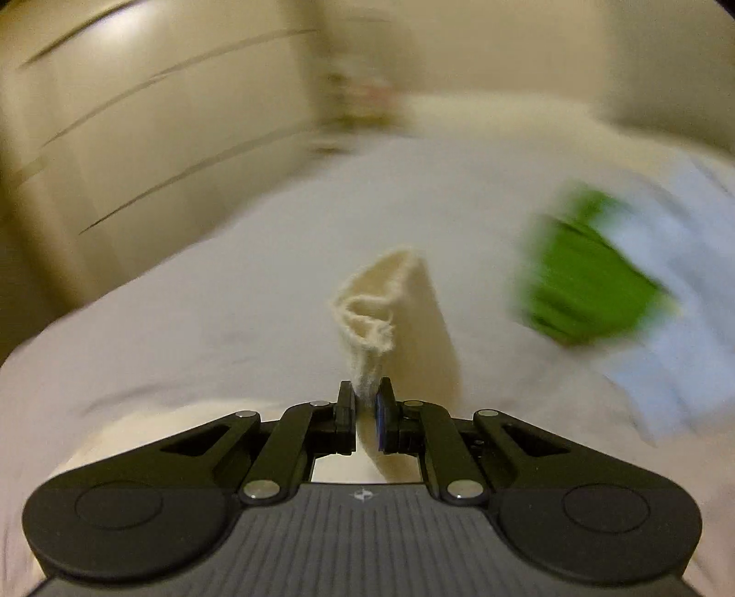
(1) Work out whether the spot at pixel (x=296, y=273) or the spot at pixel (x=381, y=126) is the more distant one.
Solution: the spot at pixel (x=381, y=126)
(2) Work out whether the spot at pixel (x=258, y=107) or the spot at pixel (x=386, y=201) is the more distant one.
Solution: the spot at pixel (x=258, y=107)
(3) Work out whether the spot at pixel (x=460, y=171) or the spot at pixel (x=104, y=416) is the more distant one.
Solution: the spot at pixel (x=460, y=171)
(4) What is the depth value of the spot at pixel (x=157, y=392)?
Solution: 0.459 m
